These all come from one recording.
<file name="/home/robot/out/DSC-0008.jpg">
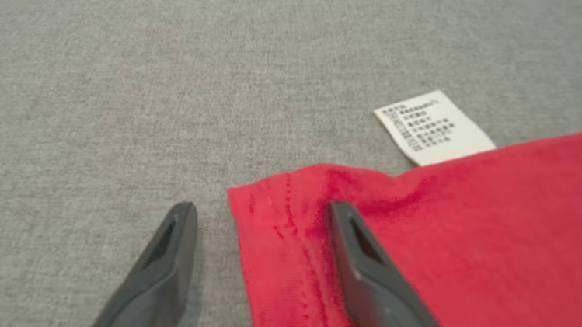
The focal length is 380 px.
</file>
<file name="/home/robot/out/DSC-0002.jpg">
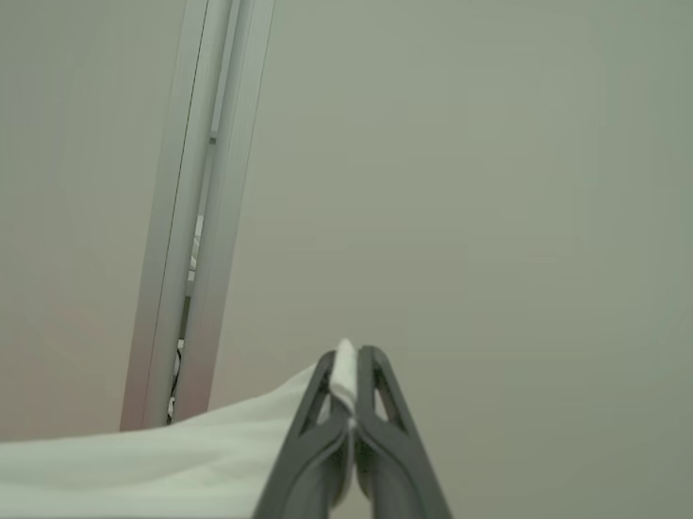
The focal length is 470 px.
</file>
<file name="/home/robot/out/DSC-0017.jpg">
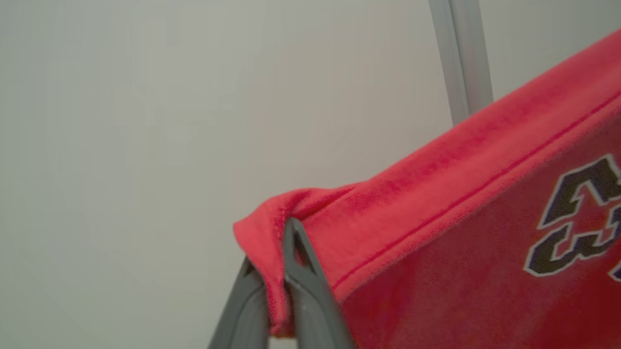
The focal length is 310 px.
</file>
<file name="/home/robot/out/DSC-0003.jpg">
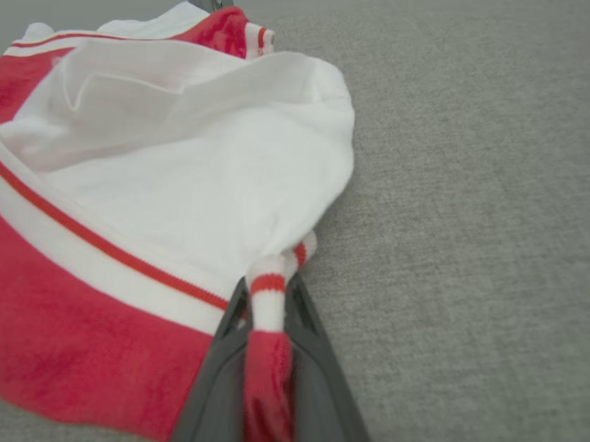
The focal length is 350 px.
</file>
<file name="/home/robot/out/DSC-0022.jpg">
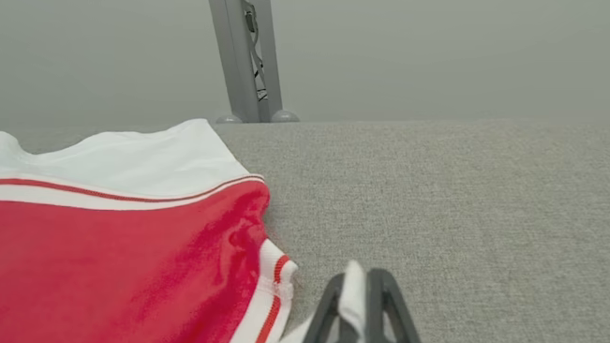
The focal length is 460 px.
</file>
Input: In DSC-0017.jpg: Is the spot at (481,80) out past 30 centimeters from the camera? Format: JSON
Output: {"answer": true}
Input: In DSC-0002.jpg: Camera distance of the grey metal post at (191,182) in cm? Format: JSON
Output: {"answer_cm": 40}
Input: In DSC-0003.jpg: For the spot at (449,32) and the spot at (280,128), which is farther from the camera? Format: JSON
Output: {"answer": "spot at (449,32)"}
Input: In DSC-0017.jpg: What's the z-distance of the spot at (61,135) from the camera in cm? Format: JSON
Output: {"answer_cm": 29}
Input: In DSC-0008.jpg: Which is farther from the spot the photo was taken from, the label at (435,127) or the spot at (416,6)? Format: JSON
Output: {"answer": "spot at (416,6)"}
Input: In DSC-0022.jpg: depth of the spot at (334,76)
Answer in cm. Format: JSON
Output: {"answer_cm": 58}
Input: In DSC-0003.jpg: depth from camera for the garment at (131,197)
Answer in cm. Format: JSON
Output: {"answer_cm": 11}
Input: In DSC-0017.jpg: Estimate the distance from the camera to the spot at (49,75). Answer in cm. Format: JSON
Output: {"answer_cm": 29}
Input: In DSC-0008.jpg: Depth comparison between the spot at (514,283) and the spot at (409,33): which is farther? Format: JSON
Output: {"answer": "spot at (409,33)"}
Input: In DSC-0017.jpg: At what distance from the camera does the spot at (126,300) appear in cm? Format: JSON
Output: {"answer_cm": 32}
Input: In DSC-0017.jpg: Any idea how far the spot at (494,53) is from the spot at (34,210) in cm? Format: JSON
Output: {"answer_cm": 57}
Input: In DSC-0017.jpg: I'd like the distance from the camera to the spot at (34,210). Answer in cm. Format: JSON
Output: {"answer_cm": 29}
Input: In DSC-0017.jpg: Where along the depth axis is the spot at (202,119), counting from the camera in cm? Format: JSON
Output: {"answer_cm": 33}
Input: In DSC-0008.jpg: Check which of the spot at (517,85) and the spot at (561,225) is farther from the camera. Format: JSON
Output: {"answer": "spot at (517,85)"}
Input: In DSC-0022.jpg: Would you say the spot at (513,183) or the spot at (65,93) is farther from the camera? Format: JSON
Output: {"answer": "spot at (65,93)"}
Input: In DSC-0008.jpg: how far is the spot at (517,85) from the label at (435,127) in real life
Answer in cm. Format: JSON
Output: {"answer_cm": 4}
